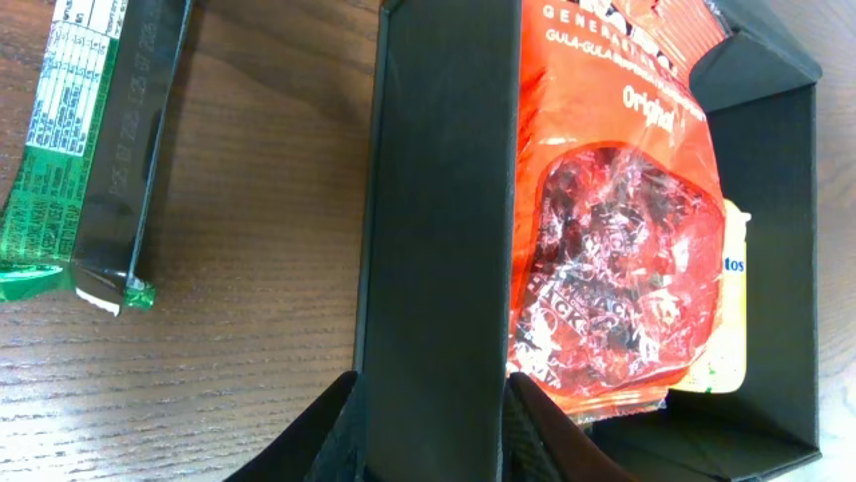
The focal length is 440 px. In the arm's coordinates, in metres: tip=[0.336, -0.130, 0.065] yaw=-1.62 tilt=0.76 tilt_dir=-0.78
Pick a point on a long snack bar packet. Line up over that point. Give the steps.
Long snack bar packet: at (72, 216)
Spot straight below the gripper: (316, 346)
Gap right in the picture ≈ -0.071 m
Gap up in the picture ≈ 0.040 m
Picture right, in the arm's axes = (cos(yaw), sin(yaw)) = (cos(-1.62), sin(-1.62)) = (-0.049, -0.999)
Picture up, in the arm's axes = (-sin(yaw), cos(yaw)) = (0.999, -0.049)
Move = gap right · picture right + gap up · picture up = -0.071 · (-0.049, -0.999) + 0.040 · (0.999, -0.049) = (0.043, 0.069) m
Goal = tip + move = (0.336, -0.130) + (0.043, 0.069) = (0.379, -0.061) m
Distance to move = √(0.043² + 0.069²) = 0.081 m
Lined up before the move (within 0.02 m)? 0.081 ≥ 0.02, so no
